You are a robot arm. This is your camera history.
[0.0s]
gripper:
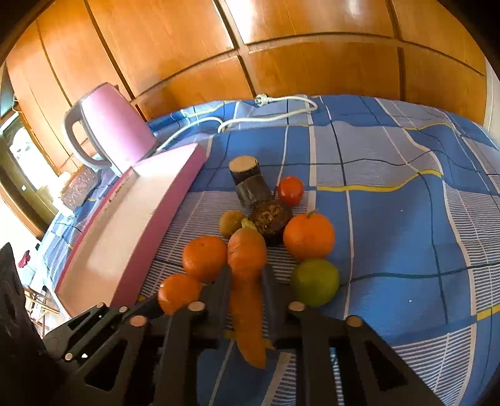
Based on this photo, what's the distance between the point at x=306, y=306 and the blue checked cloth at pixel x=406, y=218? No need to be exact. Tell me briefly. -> They're about 14 centimeters apart.
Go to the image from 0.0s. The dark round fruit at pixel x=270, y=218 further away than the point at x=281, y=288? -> yes
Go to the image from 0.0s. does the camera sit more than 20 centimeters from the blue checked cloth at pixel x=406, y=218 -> no
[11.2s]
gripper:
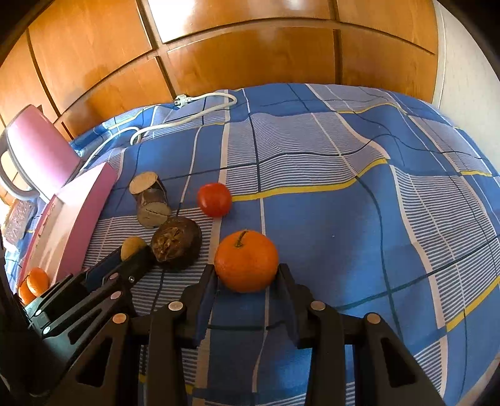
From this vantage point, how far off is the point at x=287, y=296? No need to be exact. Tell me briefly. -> I'd estimate 9 centimeters.
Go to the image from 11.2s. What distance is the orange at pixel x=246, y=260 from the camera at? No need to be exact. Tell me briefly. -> The orange at pixel x=246, y=260 sits about 10 centimeters away.
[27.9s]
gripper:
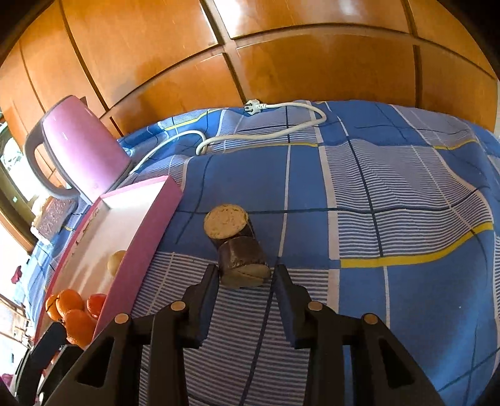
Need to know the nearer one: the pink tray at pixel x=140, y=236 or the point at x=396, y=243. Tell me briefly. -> It looks like the point at x=396, y=243 is nearer.
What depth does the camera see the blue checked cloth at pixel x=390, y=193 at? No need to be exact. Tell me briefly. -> 14 centimeters.
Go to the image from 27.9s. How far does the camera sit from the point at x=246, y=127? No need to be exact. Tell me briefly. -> Maybe 28 centimeters.
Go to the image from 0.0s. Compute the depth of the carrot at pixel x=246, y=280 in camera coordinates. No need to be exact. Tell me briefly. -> 11 centimeters.
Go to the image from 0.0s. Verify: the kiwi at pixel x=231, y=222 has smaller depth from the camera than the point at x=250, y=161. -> yes
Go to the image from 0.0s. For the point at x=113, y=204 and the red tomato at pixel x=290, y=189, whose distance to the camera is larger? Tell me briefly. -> Farther: the point at x=113, y=204
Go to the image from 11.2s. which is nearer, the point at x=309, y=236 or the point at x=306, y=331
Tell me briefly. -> It looks like the point at x=306, y=331 is nearer.
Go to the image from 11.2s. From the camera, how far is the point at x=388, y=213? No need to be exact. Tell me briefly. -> Roughly 12 centimeters.
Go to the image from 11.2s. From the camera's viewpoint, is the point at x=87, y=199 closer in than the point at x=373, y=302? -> no
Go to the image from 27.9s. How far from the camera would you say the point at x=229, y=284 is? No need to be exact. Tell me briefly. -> 12 centimeters, roughly.
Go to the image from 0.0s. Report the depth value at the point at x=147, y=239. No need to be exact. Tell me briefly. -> Looks like 18 centimeters.
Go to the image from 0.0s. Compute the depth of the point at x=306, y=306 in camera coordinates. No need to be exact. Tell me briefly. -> Estimated at 8 centimeters.
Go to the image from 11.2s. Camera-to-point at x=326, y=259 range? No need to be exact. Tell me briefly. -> The point at x=326, y=259 sits about 12 centimeters away.
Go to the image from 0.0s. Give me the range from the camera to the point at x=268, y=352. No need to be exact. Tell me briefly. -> Estimated at 10 centimeters.
